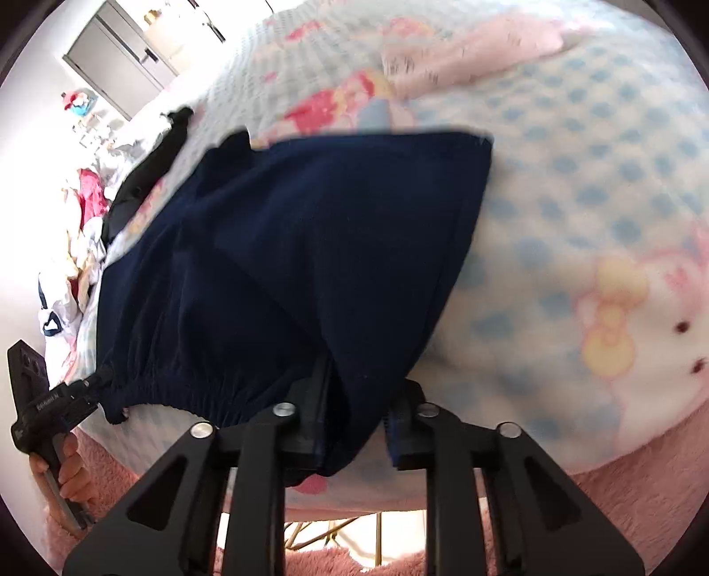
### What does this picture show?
It shows black gripper jaws at a navy garment lying on a bed with a pale, cartoon-patterned cover.

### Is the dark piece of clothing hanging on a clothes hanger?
No, it isn't.

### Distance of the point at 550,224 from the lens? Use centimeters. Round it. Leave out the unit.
11

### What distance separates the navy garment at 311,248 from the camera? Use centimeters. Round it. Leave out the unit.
13

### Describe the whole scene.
A dark navy piece of clothing lies on a bed covered with a pale bedspread that has blue checks and cartoon characters, with pink fluffy fabric around the edge. Black gripper jaws reach in from the bottom of the view, and a hand holds a black device at the lower left. Other clothes and assorted items are piled along the left side, near a pale door in the background.

